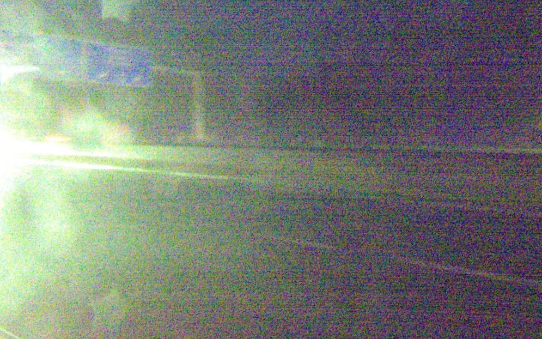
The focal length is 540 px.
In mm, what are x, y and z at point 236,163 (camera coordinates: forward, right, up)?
(14488, -927, 161)

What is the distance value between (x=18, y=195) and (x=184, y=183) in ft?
12.0

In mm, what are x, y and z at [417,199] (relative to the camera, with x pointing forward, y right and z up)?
(10562, 2828, -551)

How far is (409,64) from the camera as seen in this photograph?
47.2m

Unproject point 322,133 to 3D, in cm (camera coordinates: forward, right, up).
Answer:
(5736, 549, 374)

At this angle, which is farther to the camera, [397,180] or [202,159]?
[202,159]

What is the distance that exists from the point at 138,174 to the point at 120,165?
1.89 m

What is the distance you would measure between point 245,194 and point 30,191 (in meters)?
5.04

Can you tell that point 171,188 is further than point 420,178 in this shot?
Yes

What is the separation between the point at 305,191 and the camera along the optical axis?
1180 cm

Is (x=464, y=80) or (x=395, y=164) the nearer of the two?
(x=395, y=164)

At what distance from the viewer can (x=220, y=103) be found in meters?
65.9

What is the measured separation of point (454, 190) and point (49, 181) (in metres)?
10.4

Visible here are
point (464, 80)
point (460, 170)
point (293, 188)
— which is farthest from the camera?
point (464, 80)

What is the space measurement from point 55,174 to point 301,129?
39.7m

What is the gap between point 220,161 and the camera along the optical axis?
14.9 meters

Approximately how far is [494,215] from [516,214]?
613 millimetres

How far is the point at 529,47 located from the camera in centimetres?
5694

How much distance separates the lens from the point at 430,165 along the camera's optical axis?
10819 millimetres

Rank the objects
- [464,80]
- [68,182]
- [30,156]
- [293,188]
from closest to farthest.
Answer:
[293,188]
[68,182]
[30,156]
[464,80]

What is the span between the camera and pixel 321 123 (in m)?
56.2

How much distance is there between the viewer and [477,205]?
976 cm

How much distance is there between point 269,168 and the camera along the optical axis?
537 inches
